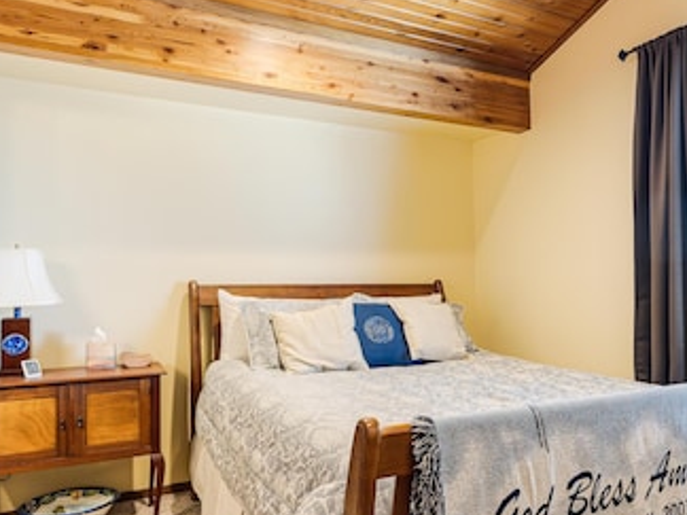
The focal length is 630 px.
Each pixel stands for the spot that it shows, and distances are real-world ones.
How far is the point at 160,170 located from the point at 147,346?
0.98 m

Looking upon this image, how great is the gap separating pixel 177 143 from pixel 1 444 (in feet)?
5.72

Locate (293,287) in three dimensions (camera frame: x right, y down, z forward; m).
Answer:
(-0.27, 0.19, 3.91)

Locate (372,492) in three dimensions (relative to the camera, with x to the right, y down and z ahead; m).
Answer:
(0.07, 0.52, 1.38)

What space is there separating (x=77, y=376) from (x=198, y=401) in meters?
0.69

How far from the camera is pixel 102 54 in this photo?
10.0 ft

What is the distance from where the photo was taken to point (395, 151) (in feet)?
14.1

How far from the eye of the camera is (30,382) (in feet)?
9.77

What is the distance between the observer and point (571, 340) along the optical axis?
11.6ft

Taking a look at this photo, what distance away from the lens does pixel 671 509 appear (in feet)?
5.57

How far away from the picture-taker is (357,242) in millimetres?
4167

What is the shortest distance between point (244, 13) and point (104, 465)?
245 centimetres

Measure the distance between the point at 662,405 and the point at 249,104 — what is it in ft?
9.27

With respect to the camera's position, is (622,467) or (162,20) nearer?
(622,467)

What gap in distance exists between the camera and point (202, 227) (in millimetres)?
3817

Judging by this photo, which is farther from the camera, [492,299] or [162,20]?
[492,299]

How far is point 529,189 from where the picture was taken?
393 cm

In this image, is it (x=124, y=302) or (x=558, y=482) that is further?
(x=124, y=302)

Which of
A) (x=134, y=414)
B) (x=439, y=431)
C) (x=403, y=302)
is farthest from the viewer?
(x=403, y=302)

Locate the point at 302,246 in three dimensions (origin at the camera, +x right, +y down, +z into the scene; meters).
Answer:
(-0.23, -0.06, 4.03)

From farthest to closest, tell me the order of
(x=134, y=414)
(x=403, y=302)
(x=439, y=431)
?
(x=403, y=302)
(x=134, y=414)
(x=439, y=431)

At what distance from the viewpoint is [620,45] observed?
10.4 ft

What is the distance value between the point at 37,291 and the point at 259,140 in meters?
1.47
